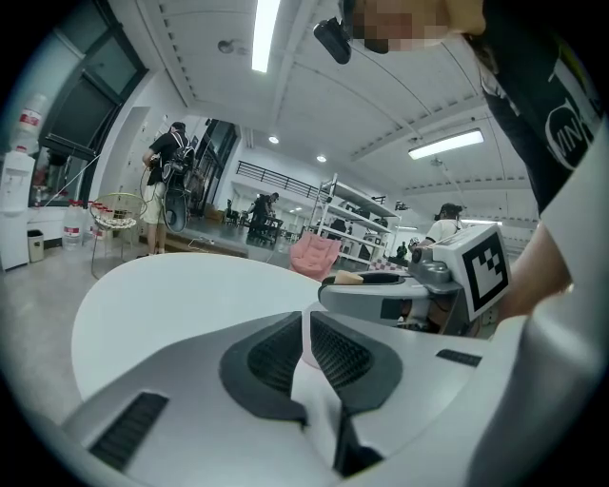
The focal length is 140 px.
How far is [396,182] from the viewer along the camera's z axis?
338.4 centimetres

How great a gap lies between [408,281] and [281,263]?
278.7 cm

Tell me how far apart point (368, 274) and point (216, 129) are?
250.92 inches

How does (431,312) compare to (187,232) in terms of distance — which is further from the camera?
(187,232)

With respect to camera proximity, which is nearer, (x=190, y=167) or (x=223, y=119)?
(x=190, y=167)

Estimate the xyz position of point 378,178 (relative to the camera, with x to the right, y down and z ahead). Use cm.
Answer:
(195.6, -172.9, 340.8)

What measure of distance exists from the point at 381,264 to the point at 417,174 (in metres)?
2.606

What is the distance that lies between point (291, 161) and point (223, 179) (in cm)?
330.0

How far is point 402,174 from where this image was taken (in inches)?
115.41

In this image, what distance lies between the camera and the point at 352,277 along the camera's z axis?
0.523 feet

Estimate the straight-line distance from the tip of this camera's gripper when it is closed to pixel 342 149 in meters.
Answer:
3.646

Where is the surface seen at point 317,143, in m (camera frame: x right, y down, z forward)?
(0.282, -2.250, 2.851)

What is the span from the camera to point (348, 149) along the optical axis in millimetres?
2811

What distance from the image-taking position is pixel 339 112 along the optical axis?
6.106 ft

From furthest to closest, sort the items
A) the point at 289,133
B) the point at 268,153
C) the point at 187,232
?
the point at 268,153, the point at 289,133, the point at 187,232

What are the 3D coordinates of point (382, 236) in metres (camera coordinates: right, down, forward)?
(1.881, -0.163, 3.260)

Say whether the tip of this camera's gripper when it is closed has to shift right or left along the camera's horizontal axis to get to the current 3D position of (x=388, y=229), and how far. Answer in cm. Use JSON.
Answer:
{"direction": "right", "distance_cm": 184.9}

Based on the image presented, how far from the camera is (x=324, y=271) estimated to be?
71.08 inches

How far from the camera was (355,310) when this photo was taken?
11.9cm

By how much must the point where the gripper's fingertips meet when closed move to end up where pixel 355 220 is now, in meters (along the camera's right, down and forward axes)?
(1.088, -0.550, 2.890)

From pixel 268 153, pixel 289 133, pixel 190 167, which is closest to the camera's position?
pixel 190 167

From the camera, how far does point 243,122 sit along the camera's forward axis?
2.263 meters

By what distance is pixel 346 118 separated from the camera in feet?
6.370

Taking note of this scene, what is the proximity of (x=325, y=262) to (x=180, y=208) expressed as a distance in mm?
1819

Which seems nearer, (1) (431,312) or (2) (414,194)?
(1) (431,312)

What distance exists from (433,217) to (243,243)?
234.35 inches
